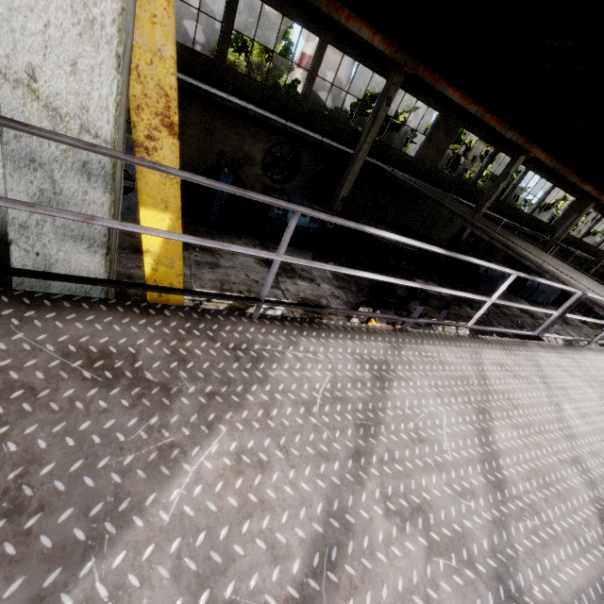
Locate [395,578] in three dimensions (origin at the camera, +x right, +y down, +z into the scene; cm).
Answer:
(30, 87, 95)

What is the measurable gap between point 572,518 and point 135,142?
3.51m

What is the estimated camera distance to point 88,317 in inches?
50.1

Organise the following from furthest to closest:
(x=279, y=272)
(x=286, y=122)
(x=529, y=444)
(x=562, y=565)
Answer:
(x=286, y=122) > (x=279, y=272) > (x=529, y=444) > (x=562, y=565)

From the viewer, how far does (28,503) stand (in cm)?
76

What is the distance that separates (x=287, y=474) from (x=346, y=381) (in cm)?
61

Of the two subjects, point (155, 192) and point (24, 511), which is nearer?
point (24, 511)

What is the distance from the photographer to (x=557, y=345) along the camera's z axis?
344cm

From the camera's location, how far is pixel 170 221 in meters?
2.64

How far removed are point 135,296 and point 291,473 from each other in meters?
7.30

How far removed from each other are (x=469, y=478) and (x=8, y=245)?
7.30 ft

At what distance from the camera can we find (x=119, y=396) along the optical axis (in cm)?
106

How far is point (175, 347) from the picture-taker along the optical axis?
1.32m

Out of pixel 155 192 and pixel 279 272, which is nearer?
pixel 155 192

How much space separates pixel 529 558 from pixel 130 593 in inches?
56.0

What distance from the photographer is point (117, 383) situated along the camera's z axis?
1096 mm

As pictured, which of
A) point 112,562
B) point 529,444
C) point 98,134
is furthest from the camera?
point 529,444

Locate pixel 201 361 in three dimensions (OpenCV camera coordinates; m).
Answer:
(-0.44, 0.26, 1.32)

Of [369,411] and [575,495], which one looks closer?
[369,411]

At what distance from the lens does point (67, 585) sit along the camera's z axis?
2.24 feet

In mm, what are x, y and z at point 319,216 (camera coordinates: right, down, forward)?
(81, -399, 1409)

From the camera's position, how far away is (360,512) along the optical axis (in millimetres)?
1069

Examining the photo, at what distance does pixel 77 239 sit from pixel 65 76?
1.93 ft
